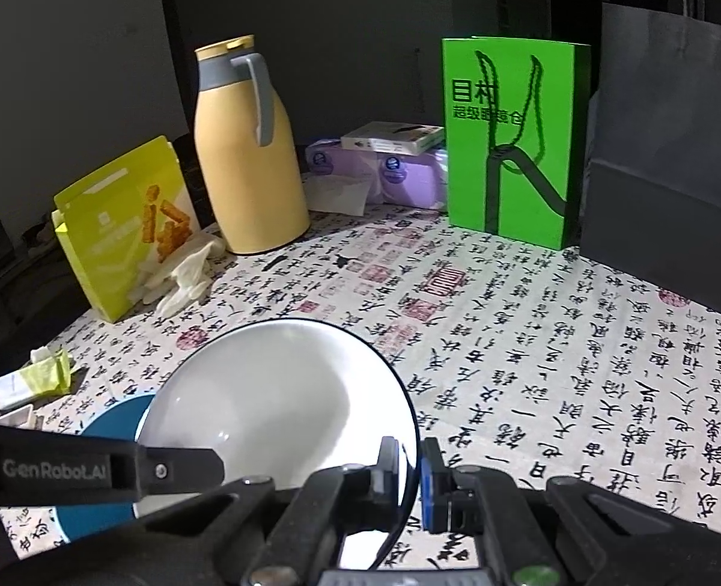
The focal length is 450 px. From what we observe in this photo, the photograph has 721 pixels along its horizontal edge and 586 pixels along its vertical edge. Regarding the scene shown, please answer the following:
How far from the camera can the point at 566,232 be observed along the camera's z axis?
56.9 cm

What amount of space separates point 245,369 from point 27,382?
498 millimetres

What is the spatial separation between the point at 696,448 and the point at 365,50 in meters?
3.106

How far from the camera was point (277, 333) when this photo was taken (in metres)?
0.178

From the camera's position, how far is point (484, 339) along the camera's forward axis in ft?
1.489

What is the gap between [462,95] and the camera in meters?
0.554

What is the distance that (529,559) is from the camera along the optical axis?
54 mm

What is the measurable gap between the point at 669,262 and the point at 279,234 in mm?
553

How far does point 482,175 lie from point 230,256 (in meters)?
0.404

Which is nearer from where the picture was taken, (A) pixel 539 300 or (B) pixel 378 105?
(A) pixel 539 300

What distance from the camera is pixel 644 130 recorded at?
0.416 metres

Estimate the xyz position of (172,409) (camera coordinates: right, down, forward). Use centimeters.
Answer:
(-7.9, 4.6, 16.9)

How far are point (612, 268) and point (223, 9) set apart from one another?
3.290 metres

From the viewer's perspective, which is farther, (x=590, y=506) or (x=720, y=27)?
(x=720, y=27)

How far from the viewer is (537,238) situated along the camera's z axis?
0.591m

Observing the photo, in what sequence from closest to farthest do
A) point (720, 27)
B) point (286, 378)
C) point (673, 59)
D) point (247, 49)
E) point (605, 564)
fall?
point (605, 564), point (286, 378), point (720, 27), point (673, 59), point (247, 49)

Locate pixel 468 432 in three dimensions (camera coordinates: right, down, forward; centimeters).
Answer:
(9.1, 11.8, 35.9)

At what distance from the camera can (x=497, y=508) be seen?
0.073m

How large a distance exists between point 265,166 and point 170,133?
255.7 centimetres

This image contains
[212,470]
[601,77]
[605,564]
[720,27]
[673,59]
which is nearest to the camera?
[605,564]

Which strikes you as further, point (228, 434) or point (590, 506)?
point (228, 434)

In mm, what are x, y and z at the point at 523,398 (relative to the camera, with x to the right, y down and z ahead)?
(148, 95, 380)

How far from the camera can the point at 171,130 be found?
8.880ft
